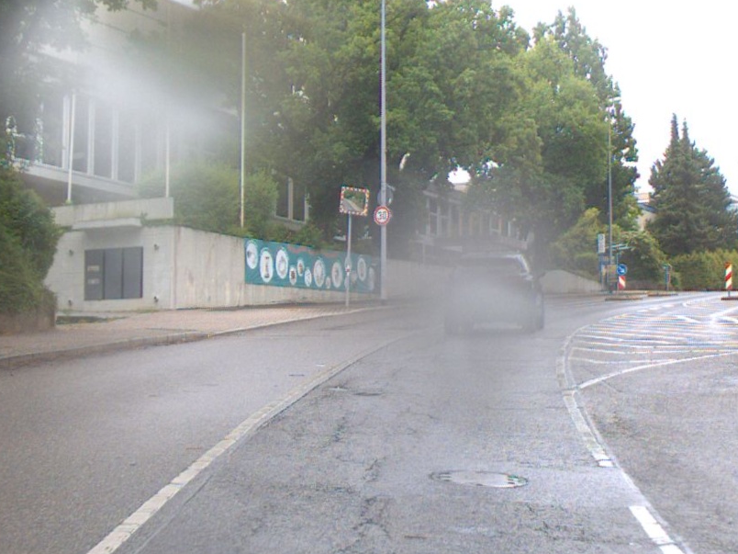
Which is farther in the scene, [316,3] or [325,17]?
[325,17]

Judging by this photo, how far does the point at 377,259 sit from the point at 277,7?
11.0m

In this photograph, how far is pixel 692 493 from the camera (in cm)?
1030

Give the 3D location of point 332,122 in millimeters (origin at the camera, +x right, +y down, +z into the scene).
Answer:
(-1422, -5748, 57802)

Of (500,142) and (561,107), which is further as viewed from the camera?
(561,107)

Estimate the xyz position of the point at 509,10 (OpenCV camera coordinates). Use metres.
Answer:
(5.35, -9.60, 55.87)

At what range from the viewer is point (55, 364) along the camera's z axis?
21.8 metres

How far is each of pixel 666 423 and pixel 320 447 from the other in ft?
12.6

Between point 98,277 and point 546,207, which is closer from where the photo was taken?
point 98,277

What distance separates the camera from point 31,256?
100 feet

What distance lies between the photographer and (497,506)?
31.5ft

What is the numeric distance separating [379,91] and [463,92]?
4.19 metres

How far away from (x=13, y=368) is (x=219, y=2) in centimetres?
3798

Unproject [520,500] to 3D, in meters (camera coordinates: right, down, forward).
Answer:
(1.02, 1.43, 9.96)

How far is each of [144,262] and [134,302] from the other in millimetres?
1367

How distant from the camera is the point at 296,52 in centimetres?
5211

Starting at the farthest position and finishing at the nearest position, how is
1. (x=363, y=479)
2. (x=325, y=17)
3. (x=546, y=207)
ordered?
(x=546, y=207) > (x=325, y=17) > (x=363, y=479)

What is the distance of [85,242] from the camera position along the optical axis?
46869 mm

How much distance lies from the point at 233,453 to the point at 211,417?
2.57 metres

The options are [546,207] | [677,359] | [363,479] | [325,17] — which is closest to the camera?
[363,479]

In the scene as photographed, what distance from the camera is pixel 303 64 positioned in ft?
171

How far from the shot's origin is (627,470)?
11.6 m

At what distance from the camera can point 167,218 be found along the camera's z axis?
4542cm
